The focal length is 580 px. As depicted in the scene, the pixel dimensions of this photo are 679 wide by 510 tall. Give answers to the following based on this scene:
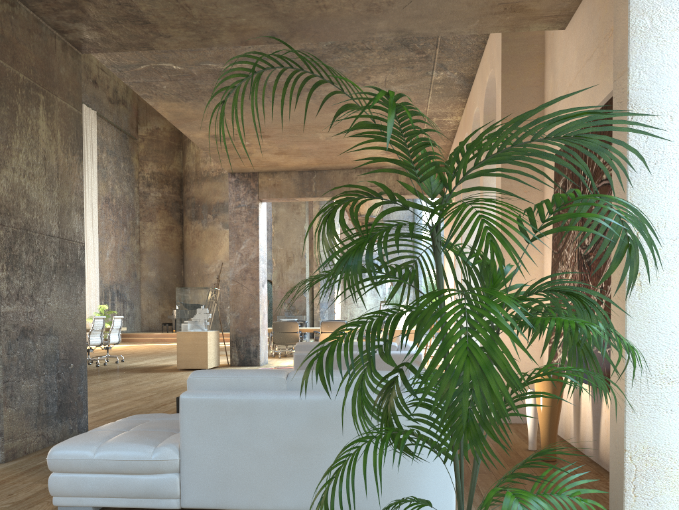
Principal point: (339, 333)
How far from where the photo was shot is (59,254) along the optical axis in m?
4.68

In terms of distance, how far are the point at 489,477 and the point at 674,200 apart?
1906mm

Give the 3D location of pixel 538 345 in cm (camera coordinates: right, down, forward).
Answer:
(182, 11, 534)

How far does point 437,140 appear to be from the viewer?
951cm

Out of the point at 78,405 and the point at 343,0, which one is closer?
the point at 343,0

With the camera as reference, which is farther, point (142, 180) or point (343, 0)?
point (142, 180)

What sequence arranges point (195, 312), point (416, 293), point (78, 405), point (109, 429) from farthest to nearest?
point (195, 312) → point (78, 405) → point (109, 429) → point (416, 293)

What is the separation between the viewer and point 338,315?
73.5 feet

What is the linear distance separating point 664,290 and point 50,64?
4620 millimetres

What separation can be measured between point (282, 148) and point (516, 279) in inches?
232

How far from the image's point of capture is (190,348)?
1084 centimetres

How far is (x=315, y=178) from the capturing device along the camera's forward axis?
11.4 meters

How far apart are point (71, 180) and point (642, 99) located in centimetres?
426

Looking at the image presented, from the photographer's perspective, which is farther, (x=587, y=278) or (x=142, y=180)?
(x=142, y=180)

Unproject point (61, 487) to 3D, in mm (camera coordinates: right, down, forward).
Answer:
(-1405, 776, 2943)

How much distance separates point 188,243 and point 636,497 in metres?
25.6

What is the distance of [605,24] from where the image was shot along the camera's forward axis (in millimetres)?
3755

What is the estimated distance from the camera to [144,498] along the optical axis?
9.58 feet

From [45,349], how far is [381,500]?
120 inches

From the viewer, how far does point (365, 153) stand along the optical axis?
1023cm

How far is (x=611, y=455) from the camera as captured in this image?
2.64 metres

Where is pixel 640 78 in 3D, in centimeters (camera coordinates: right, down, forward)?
(126, -106, 243)

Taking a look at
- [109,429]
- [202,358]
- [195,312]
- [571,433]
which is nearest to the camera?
[109,429]
